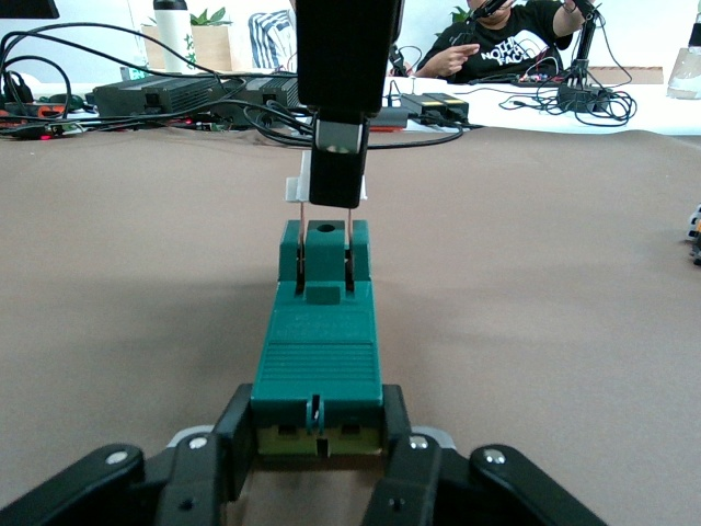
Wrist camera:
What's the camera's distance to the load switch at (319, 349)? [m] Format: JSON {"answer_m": 0.157}
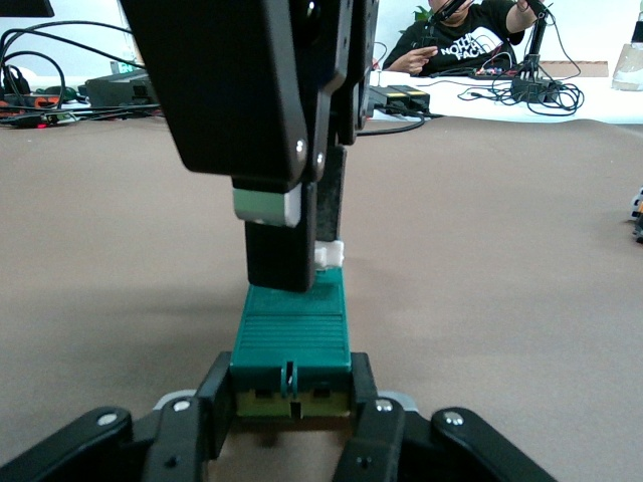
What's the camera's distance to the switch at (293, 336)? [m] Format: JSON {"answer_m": 0.149}
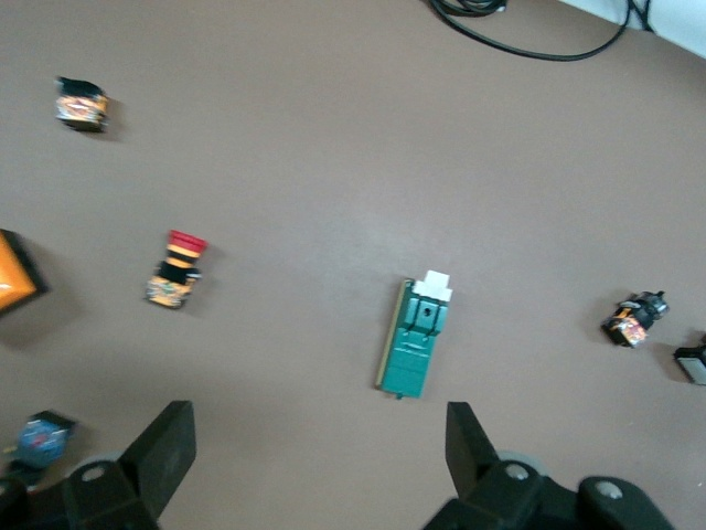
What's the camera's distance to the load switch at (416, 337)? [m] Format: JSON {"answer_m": 0.454}
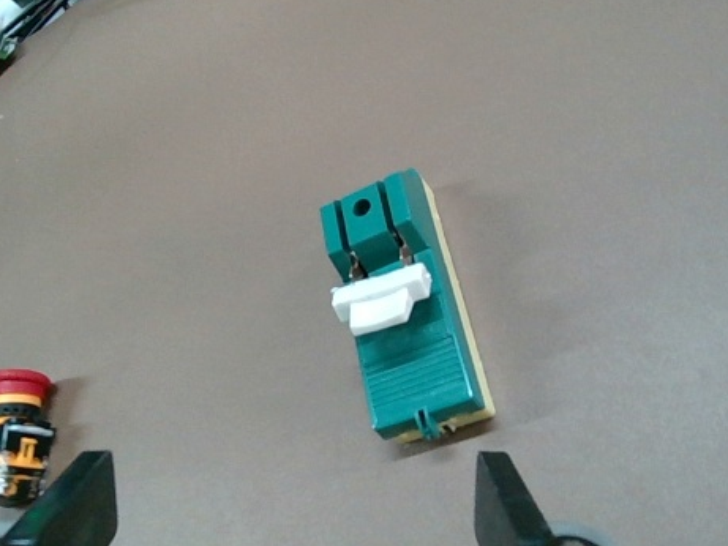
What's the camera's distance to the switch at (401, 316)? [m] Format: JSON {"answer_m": 0.229}
